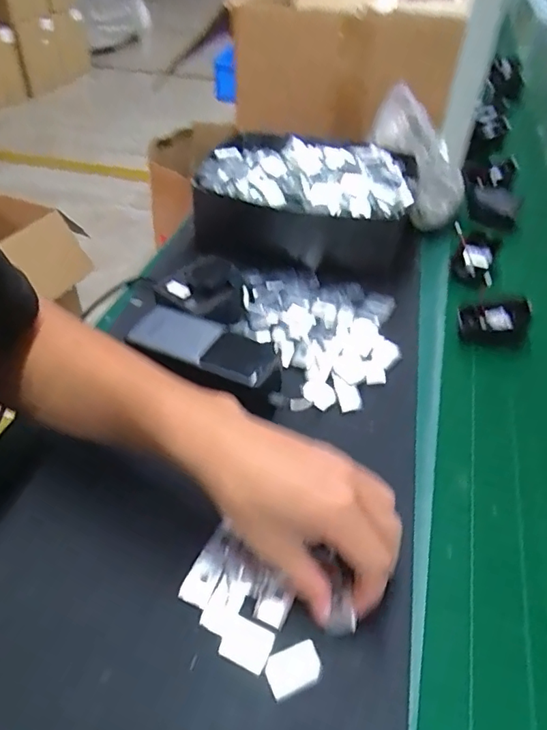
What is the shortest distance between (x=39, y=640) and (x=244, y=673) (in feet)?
0.403

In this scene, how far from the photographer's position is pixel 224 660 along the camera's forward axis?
31.3 centimetres

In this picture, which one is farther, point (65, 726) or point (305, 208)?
point (305, 208)

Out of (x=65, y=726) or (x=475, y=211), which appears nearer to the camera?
(x=65, y=726)

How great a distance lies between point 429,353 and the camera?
521 mm

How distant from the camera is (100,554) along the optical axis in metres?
0.350

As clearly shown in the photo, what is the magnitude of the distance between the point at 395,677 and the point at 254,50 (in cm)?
112.4

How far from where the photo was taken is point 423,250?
0.672 m

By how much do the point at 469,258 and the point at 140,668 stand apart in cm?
55.9

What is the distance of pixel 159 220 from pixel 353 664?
4.139 feet

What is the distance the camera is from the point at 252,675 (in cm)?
30.7

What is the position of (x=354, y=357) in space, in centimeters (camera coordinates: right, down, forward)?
(7.6, -0.7, 50.6)

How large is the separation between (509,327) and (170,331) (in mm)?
345

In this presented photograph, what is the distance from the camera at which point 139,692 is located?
12.06 inches

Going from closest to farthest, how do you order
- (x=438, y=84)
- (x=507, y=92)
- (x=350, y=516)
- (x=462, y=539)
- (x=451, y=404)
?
(x=350, y=516), (x=462, y=539), (x=451, y=404), (x=438, y=84), (x=507, y=92)

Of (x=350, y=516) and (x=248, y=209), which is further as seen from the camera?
(x=248, y=209)

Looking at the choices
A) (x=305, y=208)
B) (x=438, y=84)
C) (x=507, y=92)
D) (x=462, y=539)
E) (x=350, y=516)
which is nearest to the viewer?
(x=350, y=516)

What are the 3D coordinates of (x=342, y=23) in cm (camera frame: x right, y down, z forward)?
(9.8, -48.6, 76.6)

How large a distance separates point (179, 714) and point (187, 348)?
251mm

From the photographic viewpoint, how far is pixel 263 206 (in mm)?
587

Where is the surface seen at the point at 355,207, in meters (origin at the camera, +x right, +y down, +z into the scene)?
(0.088, -0.171, 0.582)

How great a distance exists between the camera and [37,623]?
0.322m

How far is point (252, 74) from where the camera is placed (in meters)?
1.112
